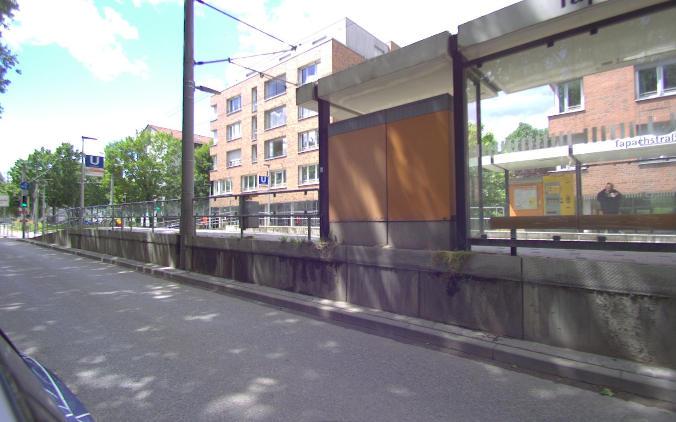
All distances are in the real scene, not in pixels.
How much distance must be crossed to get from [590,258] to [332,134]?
3707 mm

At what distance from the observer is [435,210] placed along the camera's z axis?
173 inches

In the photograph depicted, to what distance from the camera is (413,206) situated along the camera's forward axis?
4.62 m

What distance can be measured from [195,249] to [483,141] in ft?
22.1

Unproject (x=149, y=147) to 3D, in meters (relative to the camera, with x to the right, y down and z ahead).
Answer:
(-32.38, -10.68, 62.10)

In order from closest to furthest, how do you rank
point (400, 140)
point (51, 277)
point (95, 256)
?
point (400, 140)
point (51, 277)
point (95, 256)

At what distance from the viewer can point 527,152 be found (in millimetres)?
3797

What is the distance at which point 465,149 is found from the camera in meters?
4.18

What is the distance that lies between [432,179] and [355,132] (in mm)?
1444

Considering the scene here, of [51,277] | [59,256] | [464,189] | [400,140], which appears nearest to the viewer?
[464,189]

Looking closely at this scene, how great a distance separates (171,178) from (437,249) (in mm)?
51806

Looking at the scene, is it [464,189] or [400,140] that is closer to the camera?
[464,189]

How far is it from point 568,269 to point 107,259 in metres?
12.5

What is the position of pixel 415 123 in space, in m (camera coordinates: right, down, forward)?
(1.09, -1.10, 4.61)

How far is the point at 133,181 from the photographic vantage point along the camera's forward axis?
48923 millimetres

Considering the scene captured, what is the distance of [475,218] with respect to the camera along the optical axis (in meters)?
4.12

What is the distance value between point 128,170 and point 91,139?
120 ft

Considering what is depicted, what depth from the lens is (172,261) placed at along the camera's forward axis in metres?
9.16

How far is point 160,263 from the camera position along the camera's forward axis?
9.58 m

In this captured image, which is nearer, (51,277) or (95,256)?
(51,277)

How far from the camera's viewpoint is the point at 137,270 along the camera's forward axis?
31.6 feet

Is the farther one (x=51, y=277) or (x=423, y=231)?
(x=51, y=277)

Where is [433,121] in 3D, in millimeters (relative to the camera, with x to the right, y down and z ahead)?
(1280, -1085, 4442)
